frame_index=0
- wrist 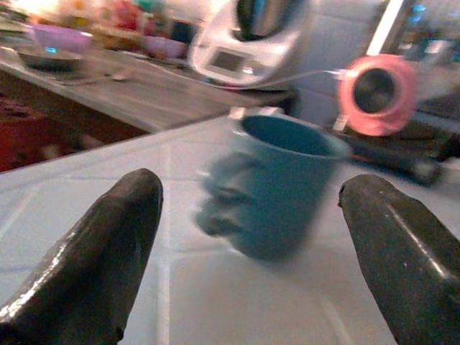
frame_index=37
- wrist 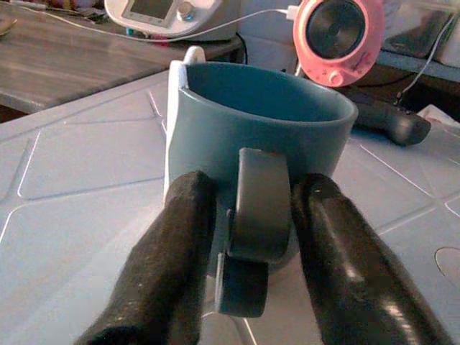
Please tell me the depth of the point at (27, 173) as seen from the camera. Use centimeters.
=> 19.5
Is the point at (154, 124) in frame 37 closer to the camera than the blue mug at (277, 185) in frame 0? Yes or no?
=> No.
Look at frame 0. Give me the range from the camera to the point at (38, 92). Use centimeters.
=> 56.6
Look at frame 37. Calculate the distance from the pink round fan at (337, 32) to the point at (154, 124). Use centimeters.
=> 30.4
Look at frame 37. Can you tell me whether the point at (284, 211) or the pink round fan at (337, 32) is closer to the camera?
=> point at (284, 211)
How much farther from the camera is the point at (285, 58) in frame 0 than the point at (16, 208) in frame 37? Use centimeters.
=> 54.1
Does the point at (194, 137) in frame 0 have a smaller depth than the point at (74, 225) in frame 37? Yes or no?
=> No.
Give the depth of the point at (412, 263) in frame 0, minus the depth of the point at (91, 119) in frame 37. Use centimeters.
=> -21.0
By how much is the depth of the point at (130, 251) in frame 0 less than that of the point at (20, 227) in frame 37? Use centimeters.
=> 8.5
